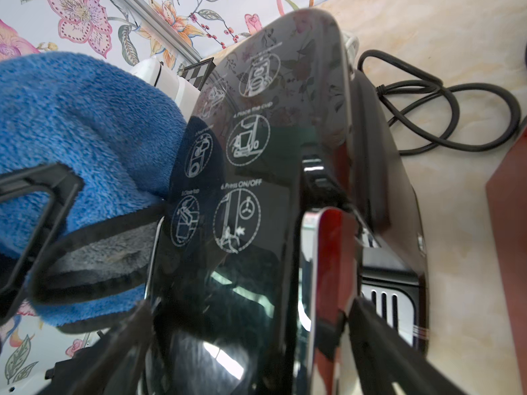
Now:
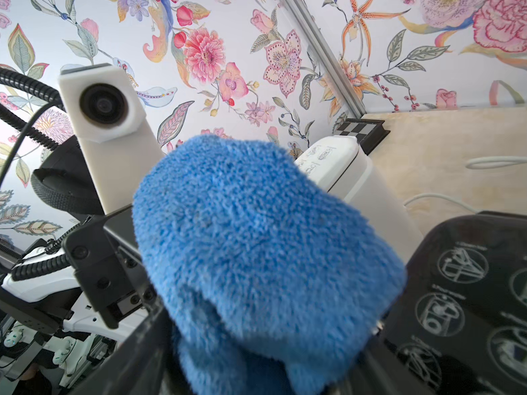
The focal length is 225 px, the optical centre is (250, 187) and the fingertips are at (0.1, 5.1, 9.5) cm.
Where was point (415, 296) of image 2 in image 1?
[185, 154]
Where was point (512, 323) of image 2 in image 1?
[240, 119]
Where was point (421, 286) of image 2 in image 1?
[189, 143]
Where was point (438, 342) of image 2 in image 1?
[197, 181]
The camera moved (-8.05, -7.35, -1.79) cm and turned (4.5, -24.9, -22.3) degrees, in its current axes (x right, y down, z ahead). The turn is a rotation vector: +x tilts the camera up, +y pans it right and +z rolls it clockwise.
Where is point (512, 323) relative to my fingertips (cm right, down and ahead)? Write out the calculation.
In image 1: (240, 119)
Lens distortion: small
With the camera's turn undone = (240, 119) rotated by (-4.5, 24.9, 22.3) degrees = (366, 153)
Parallax in y = 153 - 323 = -170 px
Pixels from centre = 153 - 187 = -34 px
Depth = (focal length * move down - pixels from centre * move ahead) / parallax = (225 * (-7.35) - (-34) * (-1.79)) / (-170) = (-1653.75 - 60.86) / (-170) = -1714.61 / (-170) = 10.1 cm
Right of the camera: about 11.8 cm
Down from the camera: about 5.7 cm
Offset = (right, down, depth) - fingertips = (11.8, 5.7, 10.1) - (0.1, 5.1, 9.5) = (11.7, 0.6, 0.6) cm
Between the fingers? no
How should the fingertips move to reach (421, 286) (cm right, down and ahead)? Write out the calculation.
In image 1: (189, 143)
Lens distortion: small
With the camera's turn undone = (189, 143) rotated by (-4.5, 24.9, 22.3) degrees = (304, 161)
Parallax in y = 161 - 286 = -125 px
Pixels from centre = 161 - 187 = -26 px
Depth = (focal length * move down - pixels from centre * move ahead) / parallax = (225 * (-7.35) - (-26) * (-1.79)) / (-125) = (-1653.75 - 46.54) / (-125) = -1700.29 / (-125) = 13.6 cm
Right of the camera: about 10.3 cm
Down from the camera: about 5.6 cm
Offset = (right, down, depth) - fingertips = (10.3, 5.6, 13.6) - (0.1, 5.1, 9.5) = (10.2, 0.5, 4.1) cm
Between the fingers? no
